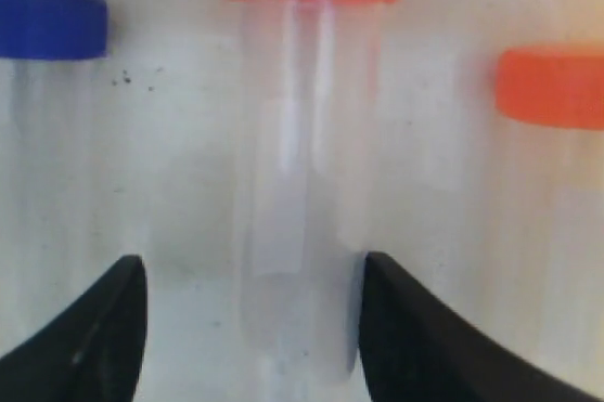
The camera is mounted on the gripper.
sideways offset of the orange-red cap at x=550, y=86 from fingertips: right by 0.06 m
